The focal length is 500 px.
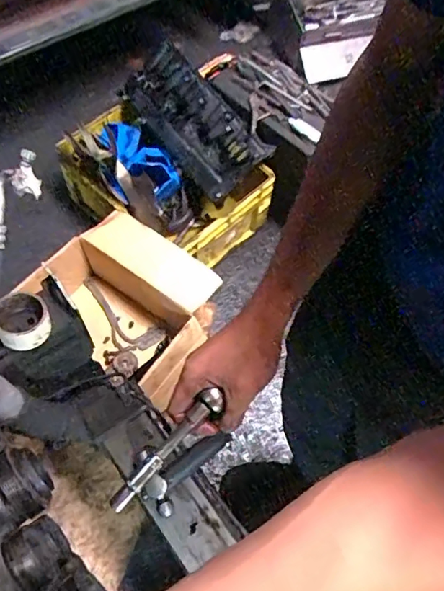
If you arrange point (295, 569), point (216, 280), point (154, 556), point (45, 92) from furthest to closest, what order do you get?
point (45, 92), point (216, 280), point (154, 556), point (295, 569)

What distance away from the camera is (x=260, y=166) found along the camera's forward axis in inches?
58.34

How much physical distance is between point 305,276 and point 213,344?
105 mm

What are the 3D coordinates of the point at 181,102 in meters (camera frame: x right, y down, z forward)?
(-0.125, -0.581, 1.549)

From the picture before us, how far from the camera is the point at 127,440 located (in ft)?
2.788

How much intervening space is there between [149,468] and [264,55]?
145.3 centimetres

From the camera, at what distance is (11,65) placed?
1.641 m

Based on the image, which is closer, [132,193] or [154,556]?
[154,556]

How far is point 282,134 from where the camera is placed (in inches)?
57.41

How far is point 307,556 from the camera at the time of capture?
293 mm

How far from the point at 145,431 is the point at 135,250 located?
625 millimetres

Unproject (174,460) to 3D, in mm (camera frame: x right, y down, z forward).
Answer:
(-80, 277, 827)

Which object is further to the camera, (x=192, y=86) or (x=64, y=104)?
(x=64, y=104)

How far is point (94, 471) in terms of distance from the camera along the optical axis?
4.050 ft

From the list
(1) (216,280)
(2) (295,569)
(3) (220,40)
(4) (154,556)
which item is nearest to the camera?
(2) (295,569)

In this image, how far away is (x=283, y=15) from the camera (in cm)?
167.0

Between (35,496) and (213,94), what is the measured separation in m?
1.227

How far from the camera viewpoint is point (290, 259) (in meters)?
0.467

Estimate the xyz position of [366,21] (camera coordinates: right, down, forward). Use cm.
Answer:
(45.0, -85.6, 165.0)

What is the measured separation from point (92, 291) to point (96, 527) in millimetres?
656

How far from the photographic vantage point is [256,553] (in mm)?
311

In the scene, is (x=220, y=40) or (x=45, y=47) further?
(x=220, y=40)

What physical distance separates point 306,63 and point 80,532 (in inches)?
55.86
